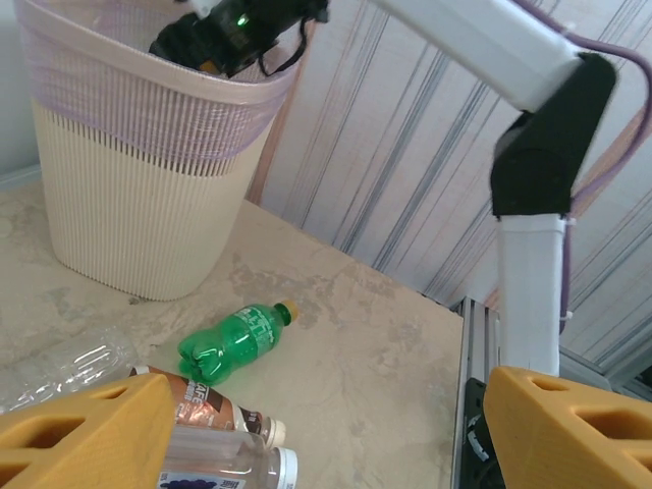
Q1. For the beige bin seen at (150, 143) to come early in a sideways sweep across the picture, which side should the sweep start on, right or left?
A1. left

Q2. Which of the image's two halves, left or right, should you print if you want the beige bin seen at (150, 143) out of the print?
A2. right

